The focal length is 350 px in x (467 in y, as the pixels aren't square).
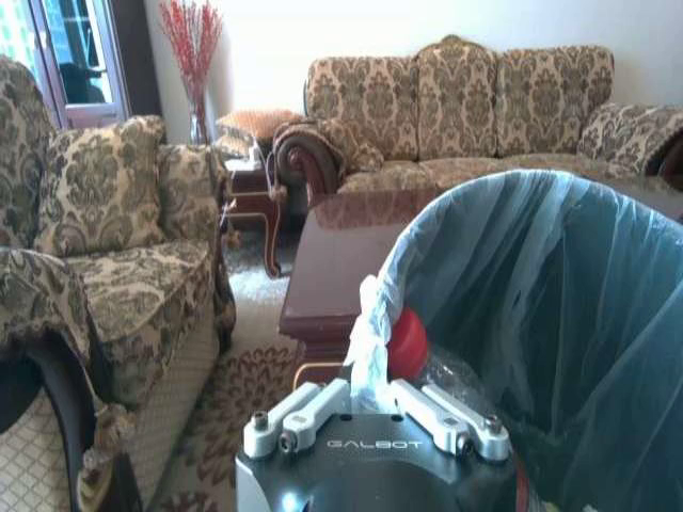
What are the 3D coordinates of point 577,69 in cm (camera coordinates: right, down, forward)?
(151.5, -93.8, 225.0)

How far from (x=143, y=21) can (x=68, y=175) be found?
5.475ft

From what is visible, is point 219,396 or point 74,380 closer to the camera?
point 74,380

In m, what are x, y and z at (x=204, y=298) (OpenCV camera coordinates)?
(-0.497, 0.098, 1.204)

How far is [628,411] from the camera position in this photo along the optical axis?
261mm

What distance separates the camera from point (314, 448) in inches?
6.69

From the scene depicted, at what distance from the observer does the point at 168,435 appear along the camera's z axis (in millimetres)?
1065

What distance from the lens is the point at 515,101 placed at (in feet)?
7.519

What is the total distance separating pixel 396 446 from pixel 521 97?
2560 mm

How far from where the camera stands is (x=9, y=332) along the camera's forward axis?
525 millimetres

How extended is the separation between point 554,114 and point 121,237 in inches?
98.80

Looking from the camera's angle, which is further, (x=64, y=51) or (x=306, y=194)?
(x=64, y=51)

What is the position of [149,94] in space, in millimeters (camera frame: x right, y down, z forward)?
(-1433, -908, 2502)

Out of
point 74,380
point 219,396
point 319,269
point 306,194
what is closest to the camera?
point 74,380

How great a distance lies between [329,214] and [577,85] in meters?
2.021

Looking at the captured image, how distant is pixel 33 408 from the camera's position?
0.632 metres

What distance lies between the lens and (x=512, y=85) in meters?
2.288

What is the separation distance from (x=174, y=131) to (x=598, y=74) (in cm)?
302.5

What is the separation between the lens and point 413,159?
2366 millimetres

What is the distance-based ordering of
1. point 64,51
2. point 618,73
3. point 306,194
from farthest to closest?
1. point 618,73
2. point 64,51
3. point 306,194

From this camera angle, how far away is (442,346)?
306 millimetres

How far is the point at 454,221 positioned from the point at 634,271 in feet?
0.425

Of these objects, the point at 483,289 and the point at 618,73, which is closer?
the point at 483,289
